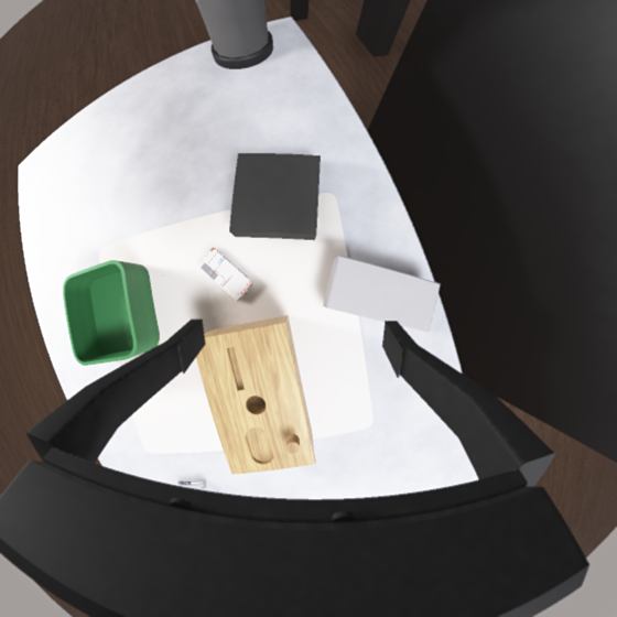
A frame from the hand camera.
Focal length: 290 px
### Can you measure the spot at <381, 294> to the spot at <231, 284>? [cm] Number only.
15.8

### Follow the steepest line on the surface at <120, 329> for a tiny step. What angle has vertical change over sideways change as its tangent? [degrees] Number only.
0

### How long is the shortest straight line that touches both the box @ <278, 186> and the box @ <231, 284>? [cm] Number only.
2.4

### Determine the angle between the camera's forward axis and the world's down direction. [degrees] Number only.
4

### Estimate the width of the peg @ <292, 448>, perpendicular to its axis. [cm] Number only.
1.2

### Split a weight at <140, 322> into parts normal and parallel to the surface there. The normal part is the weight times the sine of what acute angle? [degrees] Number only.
0

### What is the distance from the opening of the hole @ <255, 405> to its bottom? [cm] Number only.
2.1

